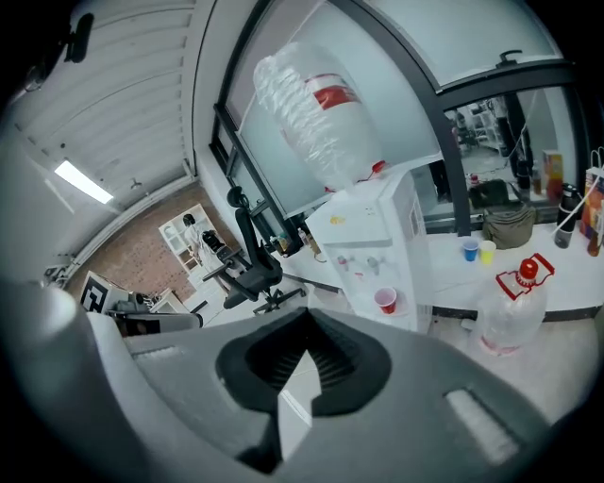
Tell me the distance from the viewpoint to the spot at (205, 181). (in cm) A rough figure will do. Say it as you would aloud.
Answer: two hundred sixty-six centimetres
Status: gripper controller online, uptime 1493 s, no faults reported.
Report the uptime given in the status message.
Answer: 1493 s
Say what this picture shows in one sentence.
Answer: A wide-angle view from a gripper shows a white water dispenser with a large plastic bottle on top, in a room with windows and a long white ledge.
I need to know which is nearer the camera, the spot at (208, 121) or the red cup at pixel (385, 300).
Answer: the red cup at pixel (385, 300)
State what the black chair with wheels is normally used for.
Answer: Sitting at a desk
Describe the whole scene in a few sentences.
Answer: A gripper's jaws fill the bottom of a fisheye view of an indoor workspace. A white water dispenser holding a large clear bottle stands near dark-framed windows, with another large bottle on the floor and cups and a bag on a white ledge. Further back are a black office chair, white shelving and a brick wall.
